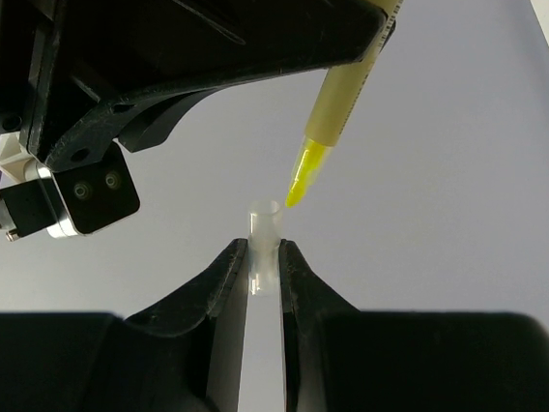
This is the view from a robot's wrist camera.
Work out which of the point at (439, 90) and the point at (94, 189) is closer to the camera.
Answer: point at (94, 189)
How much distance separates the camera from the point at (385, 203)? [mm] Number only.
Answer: 598
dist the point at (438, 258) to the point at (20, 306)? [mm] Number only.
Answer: 692
